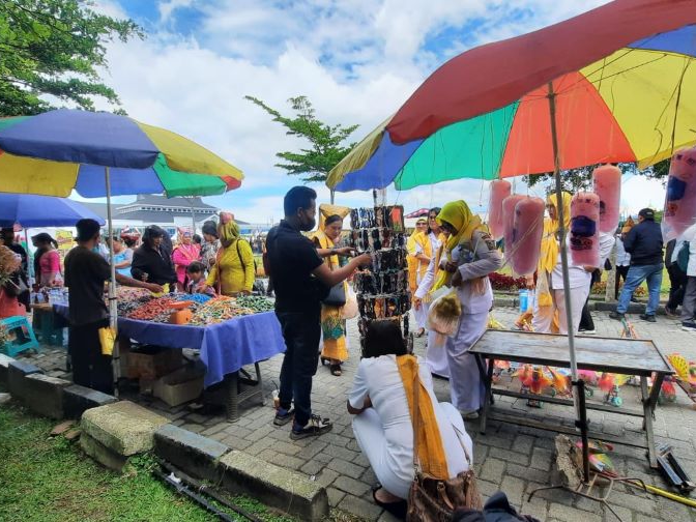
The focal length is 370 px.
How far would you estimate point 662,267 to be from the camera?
21.3 ft

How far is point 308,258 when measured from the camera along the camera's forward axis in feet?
9.09

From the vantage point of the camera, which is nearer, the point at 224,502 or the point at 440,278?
the point at 224,502

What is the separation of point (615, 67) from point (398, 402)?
10.5 ft

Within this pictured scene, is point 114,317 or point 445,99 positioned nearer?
point 445,99

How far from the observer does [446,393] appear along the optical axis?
400 cm

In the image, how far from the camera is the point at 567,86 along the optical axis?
3327 millimetres

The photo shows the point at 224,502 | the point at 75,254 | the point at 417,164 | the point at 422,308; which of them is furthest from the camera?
the point at 422,308

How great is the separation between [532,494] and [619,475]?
0.69 m

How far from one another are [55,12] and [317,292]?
5524 millimetres

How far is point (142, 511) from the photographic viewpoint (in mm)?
2344

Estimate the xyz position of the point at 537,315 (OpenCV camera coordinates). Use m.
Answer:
(2.41, 0.69, 4.69)

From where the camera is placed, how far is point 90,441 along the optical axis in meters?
2.97

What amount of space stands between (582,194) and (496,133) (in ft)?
5.97

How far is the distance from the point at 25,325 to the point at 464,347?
6.23 meters

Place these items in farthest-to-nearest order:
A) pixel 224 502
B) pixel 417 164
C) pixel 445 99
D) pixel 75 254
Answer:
1. pixel 417 164
2. pixel 75 254
3. pixel 224 502
4. pixel 445 99

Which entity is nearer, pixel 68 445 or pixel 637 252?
pixel 68 445

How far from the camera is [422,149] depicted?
445 cm

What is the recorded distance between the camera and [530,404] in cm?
360

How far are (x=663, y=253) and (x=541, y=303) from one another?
13.0ft

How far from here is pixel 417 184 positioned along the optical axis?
5.21 metres

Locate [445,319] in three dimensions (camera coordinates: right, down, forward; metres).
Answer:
(0.86, 0.52, 3.24)

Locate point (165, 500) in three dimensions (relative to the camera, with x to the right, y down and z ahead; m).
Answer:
(-1.21, 1.58, 2.43)
